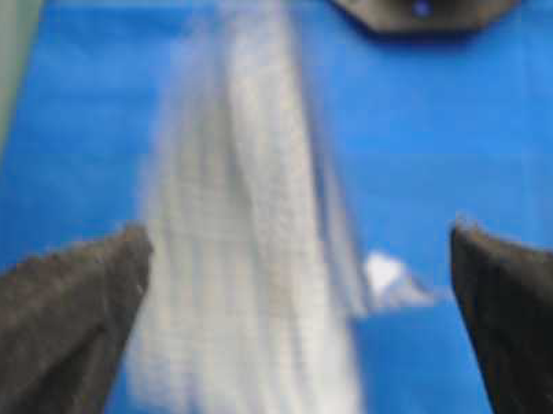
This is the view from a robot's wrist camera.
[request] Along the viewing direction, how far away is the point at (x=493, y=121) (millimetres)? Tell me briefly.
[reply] The z-distance from the camera to the point at (x=493, y=121) is 669mm.
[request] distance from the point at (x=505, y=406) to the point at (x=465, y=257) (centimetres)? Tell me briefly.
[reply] The distance of the point at (x=505, y=406) from the point at (x=465, y=257) is about 2.8cm.
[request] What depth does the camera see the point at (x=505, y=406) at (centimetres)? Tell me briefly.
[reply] The point at (x=505, y=406) has a depth from the camera of 13.4cm.
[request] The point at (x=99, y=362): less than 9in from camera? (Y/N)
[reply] Y
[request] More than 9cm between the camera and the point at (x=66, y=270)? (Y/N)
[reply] Y
